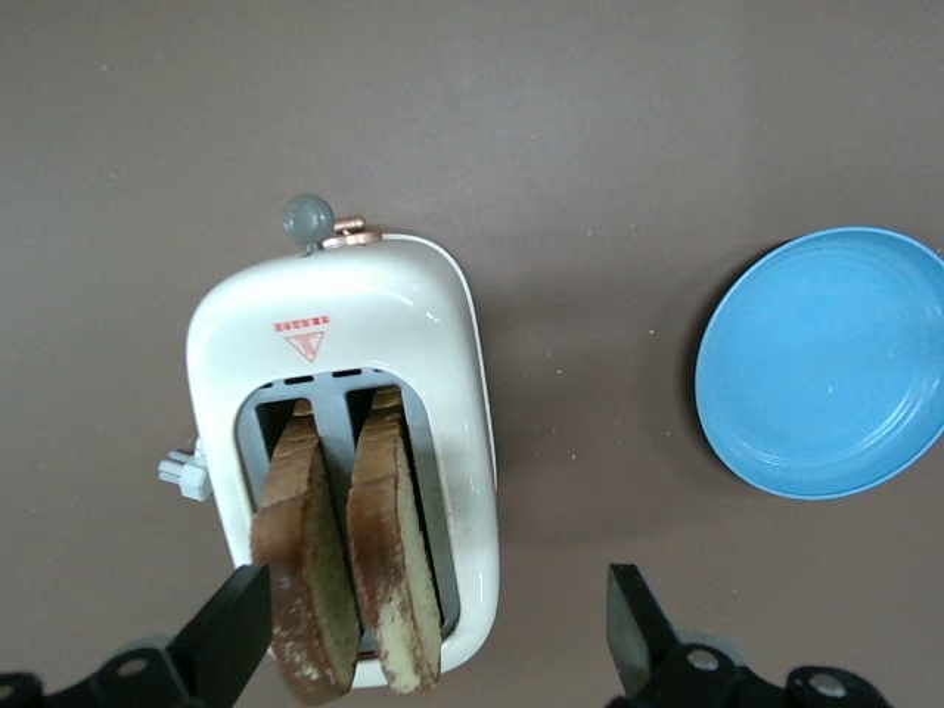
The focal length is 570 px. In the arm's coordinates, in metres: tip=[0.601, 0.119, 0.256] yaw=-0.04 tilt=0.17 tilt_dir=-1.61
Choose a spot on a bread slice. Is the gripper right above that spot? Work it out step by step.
Bread slice: pixel (388, 549)
Spot straight below the gripper: (453, 440)
Gap right in the picture ≈ -0.022 m
Gap up in the picture ≈ -0.017 m
Picture right, in the arm's axes = (cos(yaw), sin(yaw)) = (cos(-0.04), sin(-0.04)) = (0.999, -0.040)
Picture up, in the arm's axes = (-sin(yaw), cos(yaw)) = (0.040, 0.999)
Move = gap right × picture right + gap up × picture up = -0.022 × (0.999, -0.040) + (-0.017) × (0.040, 0.999) = (-0.023, -0.016) m
New position = tip + move = (0.601, 0.119) + (-0.023, -0.016) = (0.578, 0.103) m
Length of the move = √((-0.023)² + (-0.016)²) = 0.028 m
Lined up (within 0.02 m)? 0.028 ≥ 0.02, so no
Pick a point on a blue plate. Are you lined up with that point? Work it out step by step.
Blue plate: pixel (820, 368)
Spot straight below the gripper: (453, 440)
Gap right in the picture ≈ 0.265 m
Gap up in the picture ≈ -0.017 m, after correcting for the viewing angle (in raw pixels, the point is above the landing spot)
Picture right, in the arm's axes = (cos(yaw), sin(yaw)) = (cos(-0.04), sin(-0.04)) = (0.999, -0.040)
Picture up, in the arm's axes = (-sin(yaw), cos(yaw)) = (0.040, 0.999)
Move = gap right × picture right + gap up × picture up = 0.265 × (0.999, -0.040) + (-0.017) × (0.040, 0.999) = (0.264, -0.028) m
New position = tip + move = (0.601, 0.119) + (0.264, -0.028) = (0.865, 0.091) m
Length of the move = √(0.264² + (-0.028)²) = 0.265 m
Lined up (within 0.02 m)? 0.265 ≥ 0.02, so no
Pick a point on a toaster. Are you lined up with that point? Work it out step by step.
Toaster: pixel (345, 317)
Spot straight below the gripper: (453, 440)
Gap right in the picture ≈ -0.044 m
Gap up in the picture ≈ 0.058 m
Picture right, in the arm's axes = (cos(yaw), sin(yaw)) = (cos(-0.04), sin(-0.04)) = (0.999, -0.040)
Picture up, in the arm's axes = (-sin(yaw), cos(yaw)) = (0.040, 0.999)
Move = gap right × picture right + gap up × picture up = -0.044 × (0.999, -0.040) + 0.058 × (0.040, 0.999) = (-0.042, 0.060) m
New position = tip + move = (0.601, 0.119) + (-0.042, 0.060) = (0.559, 0.179) m
Length of the move = √((-0.042)² + 0.060²) = 0.073 m
Lined up (within 0.02 m)? 0.073 ≥ 0.02, so no
